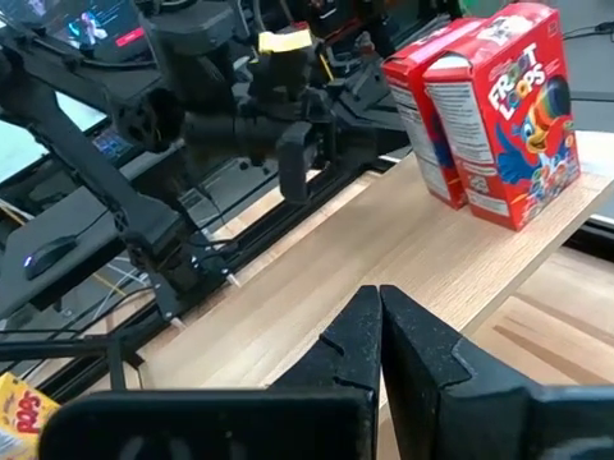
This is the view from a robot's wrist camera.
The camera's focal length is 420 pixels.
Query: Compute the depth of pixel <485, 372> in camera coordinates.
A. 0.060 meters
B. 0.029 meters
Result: A
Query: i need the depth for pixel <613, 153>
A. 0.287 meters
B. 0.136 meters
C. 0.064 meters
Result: A
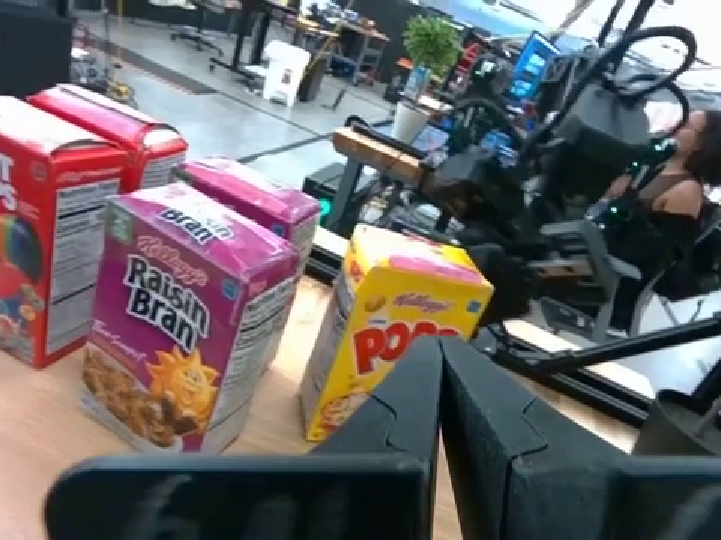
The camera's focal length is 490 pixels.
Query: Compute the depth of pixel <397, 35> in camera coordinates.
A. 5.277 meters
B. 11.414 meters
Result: A
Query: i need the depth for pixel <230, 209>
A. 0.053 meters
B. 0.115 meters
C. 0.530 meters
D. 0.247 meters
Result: D
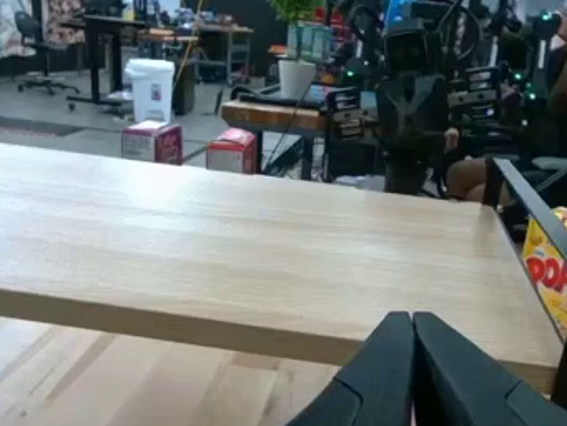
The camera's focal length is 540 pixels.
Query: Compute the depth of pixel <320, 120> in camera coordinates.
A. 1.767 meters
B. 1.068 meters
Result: A
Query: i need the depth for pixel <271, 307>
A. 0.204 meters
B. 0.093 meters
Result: A
